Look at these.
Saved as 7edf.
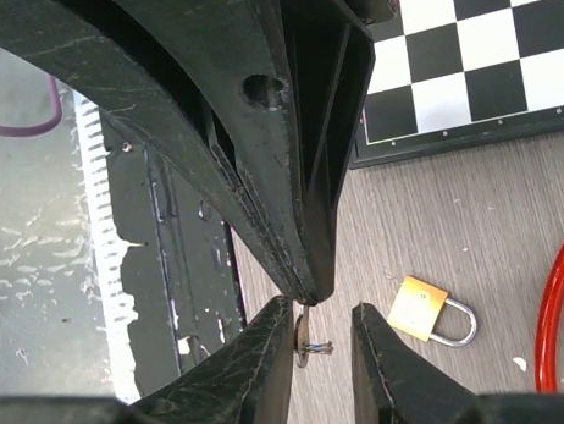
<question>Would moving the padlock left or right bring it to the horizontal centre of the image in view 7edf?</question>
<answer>left</answer>
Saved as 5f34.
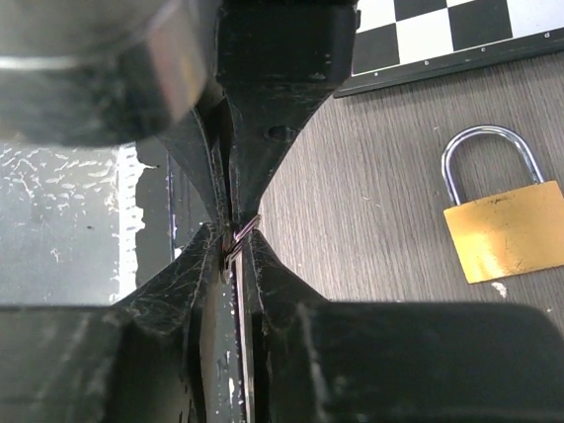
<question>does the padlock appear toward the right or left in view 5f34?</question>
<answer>right</answer>
